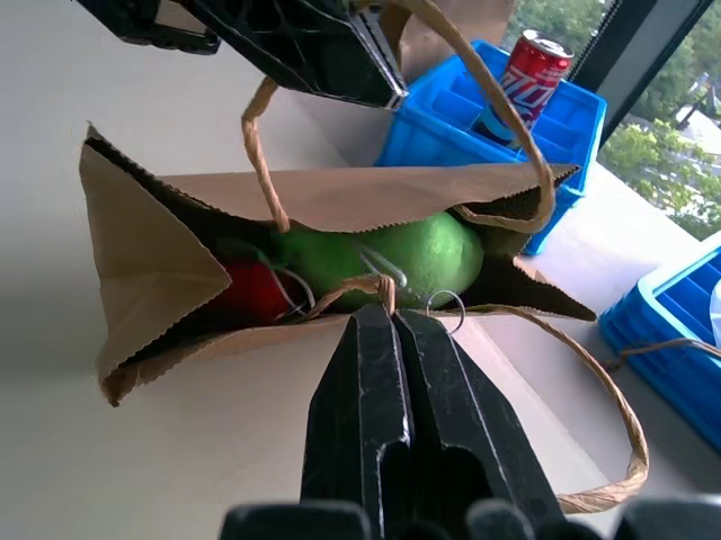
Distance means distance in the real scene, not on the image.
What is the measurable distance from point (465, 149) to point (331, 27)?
0.29 meters

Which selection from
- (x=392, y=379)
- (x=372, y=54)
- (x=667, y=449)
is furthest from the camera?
(x=667, y=449)

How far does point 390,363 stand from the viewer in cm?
7.0

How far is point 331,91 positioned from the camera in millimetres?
122

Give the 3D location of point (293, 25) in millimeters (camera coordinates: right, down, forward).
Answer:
(-16, -63, 114)

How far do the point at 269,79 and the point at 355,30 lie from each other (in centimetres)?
3.4

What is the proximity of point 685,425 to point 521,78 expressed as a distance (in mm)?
339

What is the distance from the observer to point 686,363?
30.4 cm

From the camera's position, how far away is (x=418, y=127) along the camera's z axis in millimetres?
386

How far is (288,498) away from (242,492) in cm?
2.2

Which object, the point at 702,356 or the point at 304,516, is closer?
the point at 304,516

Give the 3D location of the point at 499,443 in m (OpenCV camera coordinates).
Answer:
(0.020, 0.024, 0.060)

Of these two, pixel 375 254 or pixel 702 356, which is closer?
pixel 375 254

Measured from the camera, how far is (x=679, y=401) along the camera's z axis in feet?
1.03

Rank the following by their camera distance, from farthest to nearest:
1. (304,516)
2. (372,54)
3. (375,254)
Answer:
(375,254) → (372,54) → (304,516)

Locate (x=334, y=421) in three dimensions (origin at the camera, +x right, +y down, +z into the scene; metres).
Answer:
(-0.003, 0.021, 0.062)

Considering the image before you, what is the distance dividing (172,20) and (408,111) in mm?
276

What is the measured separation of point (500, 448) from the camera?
6.0 centimetres

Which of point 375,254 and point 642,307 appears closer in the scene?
point 375,254

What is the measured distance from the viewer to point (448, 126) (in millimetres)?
380

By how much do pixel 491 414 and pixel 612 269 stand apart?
1.459ft

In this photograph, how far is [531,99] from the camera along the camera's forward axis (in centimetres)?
45.4

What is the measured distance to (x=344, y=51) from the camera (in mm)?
113
